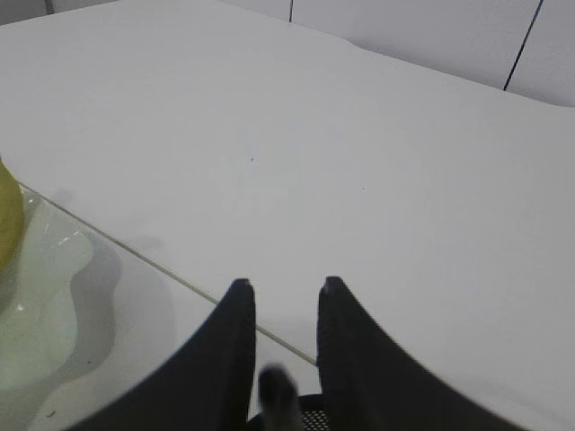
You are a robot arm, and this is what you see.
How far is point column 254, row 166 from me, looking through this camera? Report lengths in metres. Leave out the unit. 0.451
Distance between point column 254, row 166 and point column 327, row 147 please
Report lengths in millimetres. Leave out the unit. 93
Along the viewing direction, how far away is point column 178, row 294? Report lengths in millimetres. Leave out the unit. 315
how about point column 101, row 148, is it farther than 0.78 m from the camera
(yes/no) no
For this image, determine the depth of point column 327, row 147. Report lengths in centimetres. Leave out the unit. 49.5
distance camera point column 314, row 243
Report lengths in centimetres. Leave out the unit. 37.0
